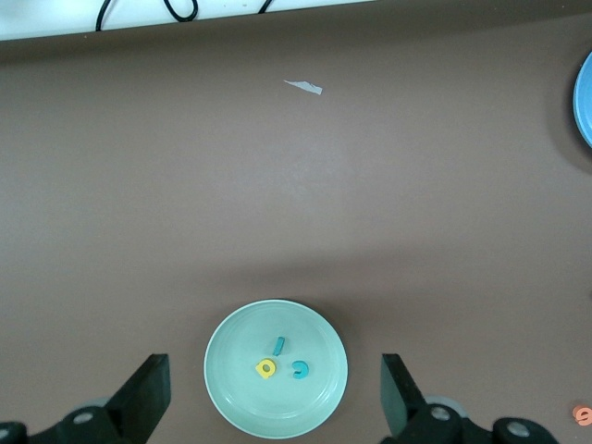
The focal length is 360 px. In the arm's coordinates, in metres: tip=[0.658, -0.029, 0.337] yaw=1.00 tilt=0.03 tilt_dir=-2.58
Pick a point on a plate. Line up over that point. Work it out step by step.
Plate: at (280, 406)
Where the gripper would land: (299, 252)
Gap right in the image: about -0.032 m
Gap up in the image: about -0.222 m
Image right, in the arm's axes = (cos(yaw), sin(yaw)) = (cos(1.00), sin(1.00)) = (0.540, 0.841)
Image up, in the arm's axes = (-sin(yaw), cos(yaw)) = (-0.841, 0.540)
Move = gap right * image right + gap up * image up = -0.032 * (0.540, 0.841) + (-0.222) * (-0.841, 0.540) = (0.169, -0.147) m
New position = tip + move = (0.658, -0.029) + (0.169, -0.147) = (0.827, -0.176) m
Distance to move = sqrt(0.169^2 + (-0.147)^2) = 0.224 m
Lined up to begin with (within 0.02 m)? 0.224 >= 0.02, so no
